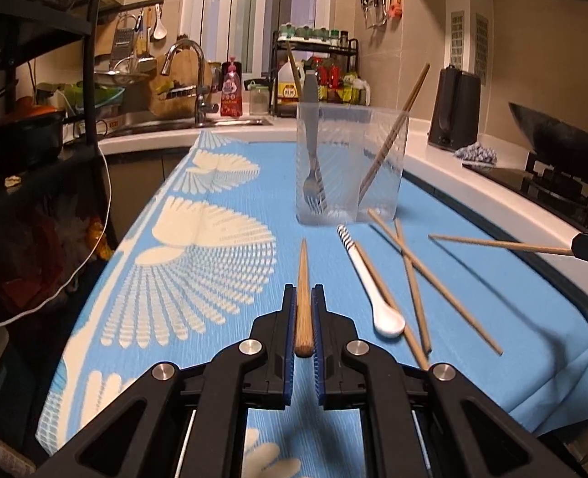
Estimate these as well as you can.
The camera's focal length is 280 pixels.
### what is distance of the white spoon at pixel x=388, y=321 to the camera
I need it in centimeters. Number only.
20.0

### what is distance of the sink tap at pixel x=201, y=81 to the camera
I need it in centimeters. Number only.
101.4

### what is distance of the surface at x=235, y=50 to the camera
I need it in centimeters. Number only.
117.6

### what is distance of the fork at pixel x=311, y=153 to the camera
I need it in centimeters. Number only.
32.3

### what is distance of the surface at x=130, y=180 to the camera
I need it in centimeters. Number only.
74.9

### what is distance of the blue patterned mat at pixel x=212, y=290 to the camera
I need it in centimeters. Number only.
24.2

